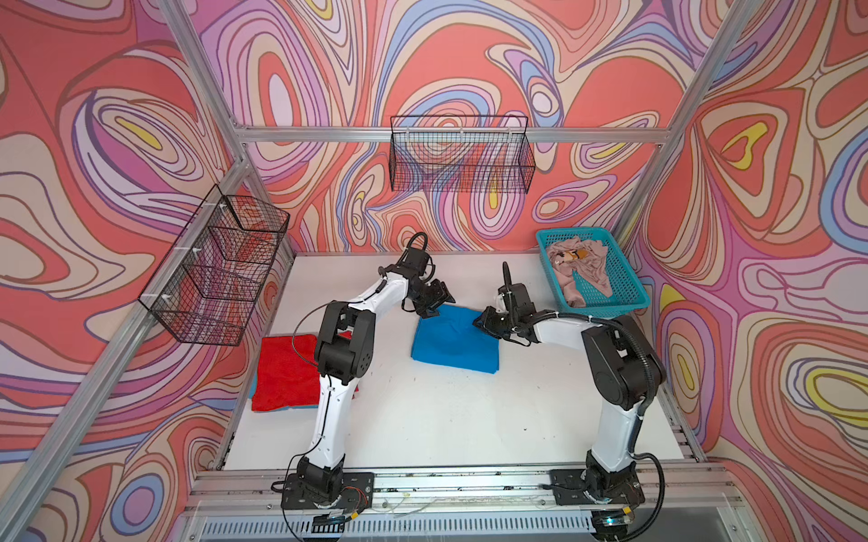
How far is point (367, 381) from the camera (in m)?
0.93
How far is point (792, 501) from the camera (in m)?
0.63
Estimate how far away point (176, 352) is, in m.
0.72
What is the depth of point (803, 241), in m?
0.61
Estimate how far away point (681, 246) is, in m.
0.91
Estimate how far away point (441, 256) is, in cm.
128.2
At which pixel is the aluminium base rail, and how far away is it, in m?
(407, 505), 0.738 m
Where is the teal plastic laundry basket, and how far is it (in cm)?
(590, 272), 117.5 cm
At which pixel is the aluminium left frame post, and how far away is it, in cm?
(134, 330), 58.5 cm
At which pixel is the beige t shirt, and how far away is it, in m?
(588, 258), 1.168 m
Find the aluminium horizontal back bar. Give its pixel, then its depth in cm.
(243, 135), 90.7 cm
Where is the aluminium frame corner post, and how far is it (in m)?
(738, 12), 0.720 m
